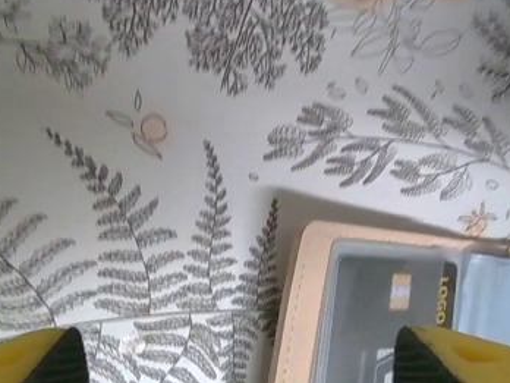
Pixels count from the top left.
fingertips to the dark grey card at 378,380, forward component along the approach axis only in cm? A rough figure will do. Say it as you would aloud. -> Six centimetres
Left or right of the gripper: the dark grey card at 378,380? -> Right
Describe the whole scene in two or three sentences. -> A light surface printed with grey ferns, leaves and small orange flowers fills most of the view. At the lower right lies a pinkish-tan item with stitched edges and clear pockets, one of which holds a dark grey card with a chip and the word LOGO. Yellow and black gripper tips show at the bottom left and bottom right.
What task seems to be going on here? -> The gripper seems to be approaching the card holder, perhaps to handle it or the card inside, though the exact task isn't clear.
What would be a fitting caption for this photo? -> A gripper above a tan card holder on a botanical-print surface.
